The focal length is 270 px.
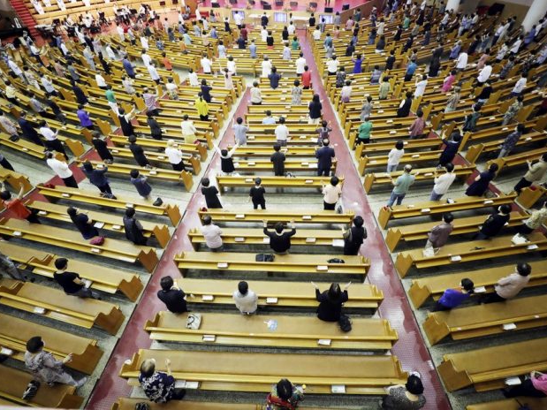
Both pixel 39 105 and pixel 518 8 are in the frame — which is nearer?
pixel 39 105

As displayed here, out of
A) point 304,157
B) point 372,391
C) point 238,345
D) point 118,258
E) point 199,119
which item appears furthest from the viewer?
point 199,119

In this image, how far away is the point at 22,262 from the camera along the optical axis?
5.86 metres

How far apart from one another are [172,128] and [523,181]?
11214 millimetres

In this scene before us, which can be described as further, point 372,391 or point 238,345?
point 238,345

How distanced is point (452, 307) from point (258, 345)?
3553mm

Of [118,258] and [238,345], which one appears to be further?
[118,258]

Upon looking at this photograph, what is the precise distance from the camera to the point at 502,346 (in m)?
4.44

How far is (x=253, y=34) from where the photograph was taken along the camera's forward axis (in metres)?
19.1

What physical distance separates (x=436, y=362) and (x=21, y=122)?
12.5 metres

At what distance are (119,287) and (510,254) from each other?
26.5 feet

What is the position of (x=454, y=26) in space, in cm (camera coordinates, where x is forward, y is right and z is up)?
(1703, 1125, 1105)

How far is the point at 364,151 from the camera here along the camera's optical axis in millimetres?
9144

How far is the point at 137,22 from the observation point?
2182cm

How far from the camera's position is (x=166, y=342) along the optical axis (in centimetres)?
517

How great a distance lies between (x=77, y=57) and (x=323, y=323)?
19.1m

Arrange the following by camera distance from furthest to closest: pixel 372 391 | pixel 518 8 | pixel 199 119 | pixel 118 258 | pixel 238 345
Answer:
pixel 518 8 > pixel 199 119 > pixel 118 258 > pixel 238 345 > pixel 372 391

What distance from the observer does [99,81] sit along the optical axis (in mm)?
12122

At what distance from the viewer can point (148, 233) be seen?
6465 millimetres

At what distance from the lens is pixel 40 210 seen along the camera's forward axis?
23.2 ft

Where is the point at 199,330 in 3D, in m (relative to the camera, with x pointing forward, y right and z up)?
(4.72, -1.28, -2.17)

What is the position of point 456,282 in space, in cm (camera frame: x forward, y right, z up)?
(531, 354, -150)

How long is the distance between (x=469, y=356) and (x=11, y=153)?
14.3m
